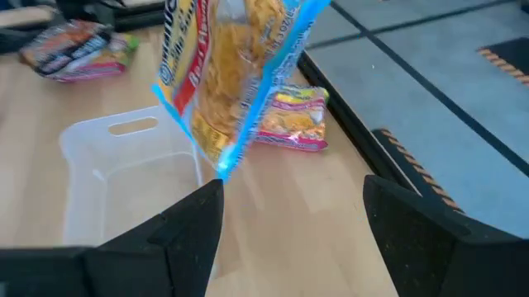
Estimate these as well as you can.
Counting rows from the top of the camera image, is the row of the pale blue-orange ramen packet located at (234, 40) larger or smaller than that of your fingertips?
smaller
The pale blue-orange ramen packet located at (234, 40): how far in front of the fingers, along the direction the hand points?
approximately 5.2 cm
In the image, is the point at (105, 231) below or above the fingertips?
below
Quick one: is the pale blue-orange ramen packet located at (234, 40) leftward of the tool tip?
yes
